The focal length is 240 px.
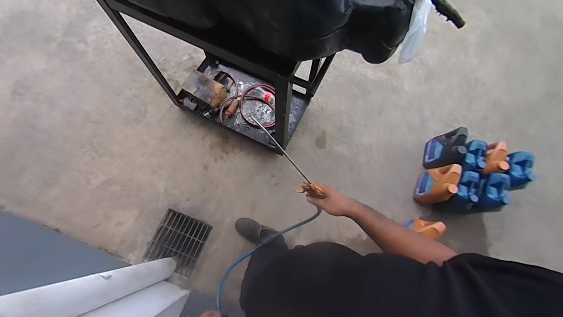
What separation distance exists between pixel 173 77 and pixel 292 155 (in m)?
1.129

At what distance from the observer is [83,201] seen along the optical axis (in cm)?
166.3

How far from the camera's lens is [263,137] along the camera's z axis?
1.557 meters

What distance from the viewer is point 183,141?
5.421 ft

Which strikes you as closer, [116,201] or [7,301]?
[7,301]

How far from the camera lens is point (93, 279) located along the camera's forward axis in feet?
2.618

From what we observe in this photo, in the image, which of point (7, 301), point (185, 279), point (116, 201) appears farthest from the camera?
point (116, 201)

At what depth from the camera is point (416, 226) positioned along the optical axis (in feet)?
4.613

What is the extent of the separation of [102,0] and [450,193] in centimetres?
189.1

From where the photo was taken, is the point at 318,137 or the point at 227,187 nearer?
the point at 227,187

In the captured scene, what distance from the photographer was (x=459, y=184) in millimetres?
1399

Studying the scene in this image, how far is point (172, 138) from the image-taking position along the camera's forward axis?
1660mm

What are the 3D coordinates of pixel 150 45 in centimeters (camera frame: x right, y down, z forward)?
(-95.6, -82.3, 174.0)

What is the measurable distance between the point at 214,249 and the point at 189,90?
1.044 m

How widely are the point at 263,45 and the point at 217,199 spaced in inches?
42.43

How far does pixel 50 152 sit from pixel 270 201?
63.38 inches

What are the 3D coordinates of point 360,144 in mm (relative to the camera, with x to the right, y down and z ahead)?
(582, -100, 1757)

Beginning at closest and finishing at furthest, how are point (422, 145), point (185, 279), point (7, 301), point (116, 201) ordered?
point (7, 301)
point (185, 279)
point (116, 201)
point (422, 145)

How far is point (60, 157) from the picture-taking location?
1681mm

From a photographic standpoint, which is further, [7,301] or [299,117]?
[299,117]

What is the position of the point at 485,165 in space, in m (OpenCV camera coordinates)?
(1.261, 0.045, 1.472)

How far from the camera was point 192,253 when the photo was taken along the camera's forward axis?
1440mm

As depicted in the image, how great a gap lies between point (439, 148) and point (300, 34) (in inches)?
51.40
